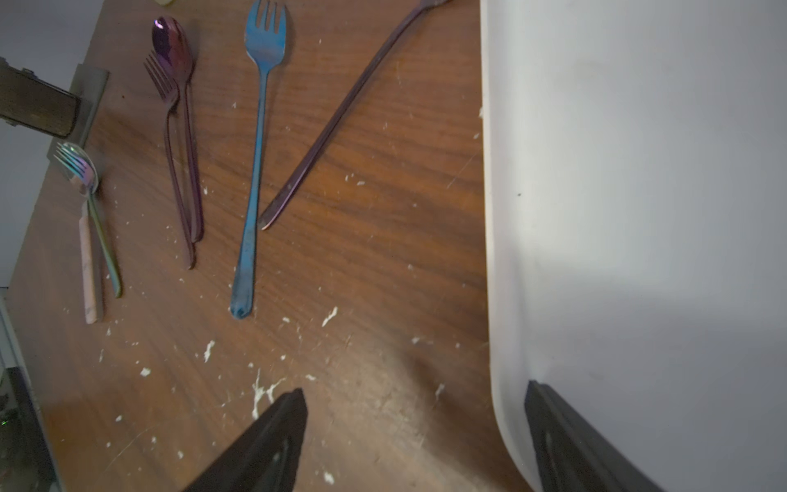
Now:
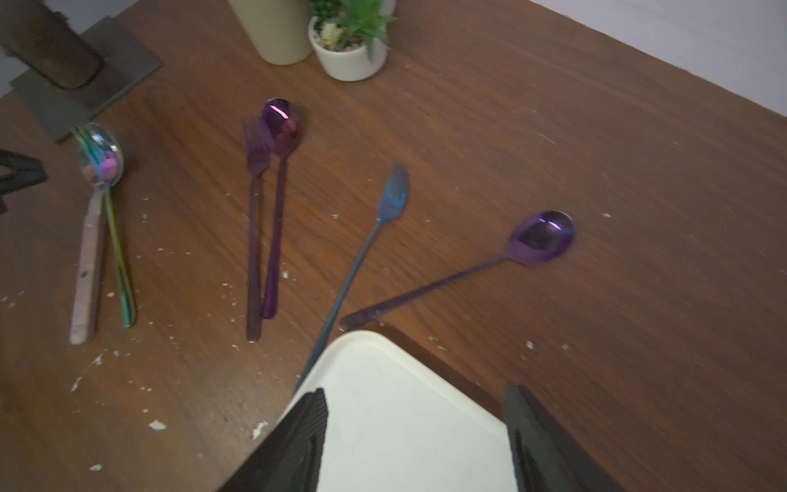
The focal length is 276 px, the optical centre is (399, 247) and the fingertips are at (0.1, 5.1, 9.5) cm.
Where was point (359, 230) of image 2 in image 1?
[256, 103]
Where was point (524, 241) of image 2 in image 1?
out of view
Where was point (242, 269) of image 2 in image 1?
[174, 205]
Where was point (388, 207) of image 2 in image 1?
[265, 48]
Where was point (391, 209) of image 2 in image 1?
[270, 49]
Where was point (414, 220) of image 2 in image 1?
[305, 52]
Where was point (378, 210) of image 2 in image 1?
[256, 59]
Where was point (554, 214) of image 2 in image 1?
out of view
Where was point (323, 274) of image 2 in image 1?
[234, 171]
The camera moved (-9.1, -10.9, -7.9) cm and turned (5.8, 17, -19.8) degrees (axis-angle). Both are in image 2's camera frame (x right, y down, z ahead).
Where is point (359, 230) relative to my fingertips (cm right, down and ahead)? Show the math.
Same point in image 1: (256, 103)
Lens distortion: small
Corrected for the turn = (256, 103) rotated by (-5.8, -17, 19.8) degrees = (212, 54)
Disparity in y = 54 - 230 = -176 px
Pixels from centre = 54 - 247 = -193 px
Depth = (focal length * move down - pixels from centre * move ahead) / disparity = (276 * (-10.9) - (-193) * (-7.9)) / (-176) = (-3008.4 - 1524.7) / (-176) = -4533.1 / (-176) = 25.8 cm
Right of the camera = (x - centre x) * depth / focal length = (359 - 399) * 25.8 / 276 = -3.7 cm
Down from the camera = (y - centre y) * depth / focal length = (230 - 247) * 25.8 / 276 = -1.6 cm
Offset = (right, down, depth) - fingertips = (-3.7, -1.6, 25.8) - (0.1, 5.1, 9.5) = (-3.8, -6.7, 16.3) cm
Between the fingers? no
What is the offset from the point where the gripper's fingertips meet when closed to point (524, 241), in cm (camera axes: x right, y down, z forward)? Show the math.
Same point in image 1: out of view, so can't triangulate
Estimated depth: about 23.3 cm
Right of the camera = (x - centre x) * depth / focal length = (524 - 399) * 23.3 / 276 = 10.6 cm
Down from the camera = (y - centre y) * depth / focal length = (241 - 247) * 23.3 / 276 = -0.5 cm
Offset = (right, down, depth) - fingertips = (10.6, -0.5, 23.3) - (0.1, 5.1, 9.5) = (10.5, -5.6, 13.8) cm
Between the fingers? no
